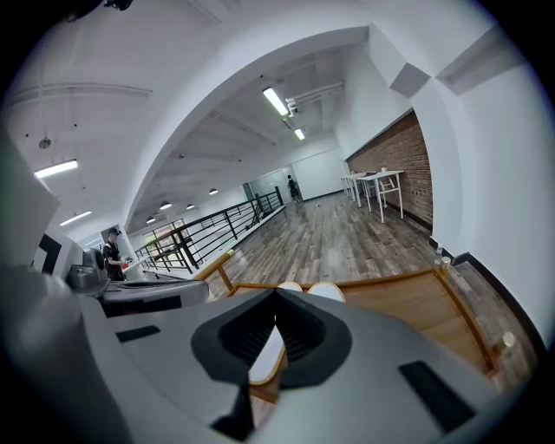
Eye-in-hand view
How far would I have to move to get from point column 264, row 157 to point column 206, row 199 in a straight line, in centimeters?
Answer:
325.2
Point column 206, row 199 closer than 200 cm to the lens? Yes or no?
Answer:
no
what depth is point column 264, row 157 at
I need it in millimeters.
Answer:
5541
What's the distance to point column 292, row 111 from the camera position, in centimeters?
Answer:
258.2
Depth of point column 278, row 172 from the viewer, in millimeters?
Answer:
5384
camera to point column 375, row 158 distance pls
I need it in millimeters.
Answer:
2218
